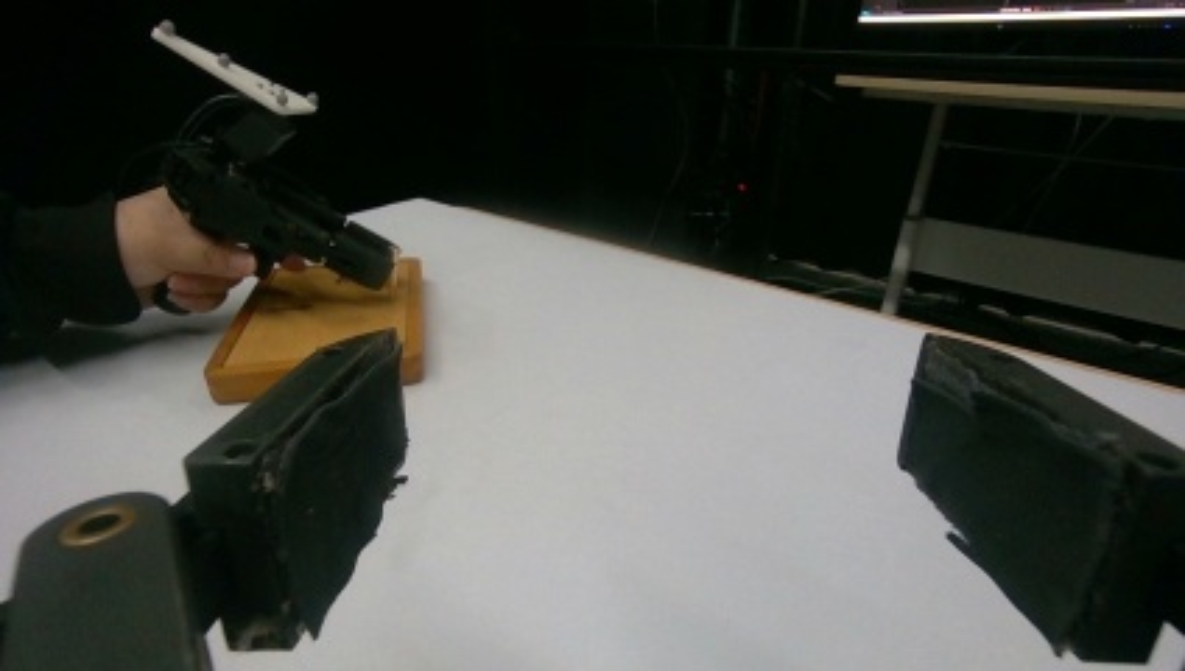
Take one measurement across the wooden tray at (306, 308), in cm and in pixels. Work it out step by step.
Actual size ≈ 11.8 cm
Edges: (221, 339), (419, 321)
Apparent size = √((419 - 221)² + (339 - 321)²) = 199 px
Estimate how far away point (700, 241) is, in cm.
210.9
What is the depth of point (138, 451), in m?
0.306
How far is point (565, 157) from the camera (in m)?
1.587
